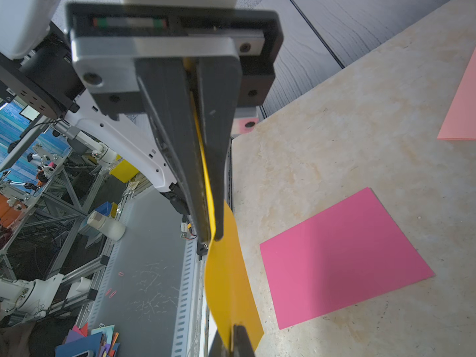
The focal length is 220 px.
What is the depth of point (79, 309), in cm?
72.2
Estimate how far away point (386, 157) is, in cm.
36.9
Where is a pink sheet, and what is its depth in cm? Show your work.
Position in the image: (345, 257)
Edge pixels: (268, 280), (401, 231)
Span in pixels = sqrt((401 - 268)^2 + (280 - 231)^2) = 142 px
Real span ≈ 20.6 cm
Distance = focal length * real span / span in pixels = 220 * 20.6 / 142 = 31.9 cm
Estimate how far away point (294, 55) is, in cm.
55.7
